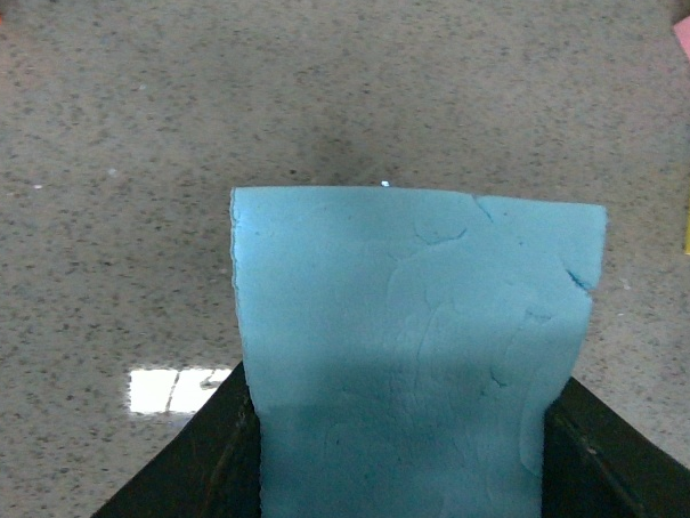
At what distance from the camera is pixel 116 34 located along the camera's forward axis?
21.7 centimetres

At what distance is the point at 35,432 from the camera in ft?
0.67

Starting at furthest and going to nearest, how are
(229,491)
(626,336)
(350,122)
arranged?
(626,336)
(350,122)
(229,491)

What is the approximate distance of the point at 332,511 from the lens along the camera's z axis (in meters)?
0.07

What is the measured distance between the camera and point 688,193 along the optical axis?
273 mm

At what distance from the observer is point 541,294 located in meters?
0.07

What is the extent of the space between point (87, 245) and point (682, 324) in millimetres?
329

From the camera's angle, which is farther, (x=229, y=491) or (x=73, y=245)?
(x=73, y=245)

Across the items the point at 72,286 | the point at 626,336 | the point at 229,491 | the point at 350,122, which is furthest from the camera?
the point at 626,336

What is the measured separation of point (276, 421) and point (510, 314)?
0.04 m

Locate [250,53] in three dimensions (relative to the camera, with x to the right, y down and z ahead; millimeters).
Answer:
(-48, -104, 229)

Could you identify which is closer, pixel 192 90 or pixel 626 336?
pixel 192 90

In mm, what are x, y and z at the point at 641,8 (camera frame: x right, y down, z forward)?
(180, -152, 273)

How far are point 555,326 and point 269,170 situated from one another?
17.9cm

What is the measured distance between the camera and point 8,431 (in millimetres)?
201

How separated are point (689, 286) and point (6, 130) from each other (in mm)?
374

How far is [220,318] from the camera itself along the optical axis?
0.22m

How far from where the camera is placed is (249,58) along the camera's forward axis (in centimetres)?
22.9

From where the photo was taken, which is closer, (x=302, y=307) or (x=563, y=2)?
(x=302, y=307)

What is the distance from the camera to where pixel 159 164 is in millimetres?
218

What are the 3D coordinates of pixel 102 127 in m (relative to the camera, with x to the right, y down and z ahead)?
(-0.115, -0.062, 0.214)

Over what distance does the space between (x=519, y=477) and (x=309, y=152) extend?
0.614 ft

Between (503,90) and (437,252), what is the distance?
217 mm
